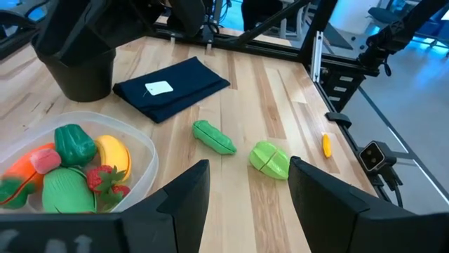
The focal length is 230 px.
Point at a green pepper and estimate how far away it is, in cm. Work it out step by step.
Location: (74, 145)
Opposite edges: (75, 124), (75, 165)
Size in pixels = 165 - 124 = 41 px
True size ≈ 5.5 cm
Depth = focal length · true size / size in pixels = 230 · 5.5 / 41 = 30.9 cm
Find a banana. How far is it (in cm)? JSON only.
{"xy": [113, 155], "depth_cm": 30.2}
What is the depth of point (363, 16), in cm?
393.7
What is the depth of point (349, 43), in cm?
381.4
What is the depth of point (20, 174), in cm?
25.4
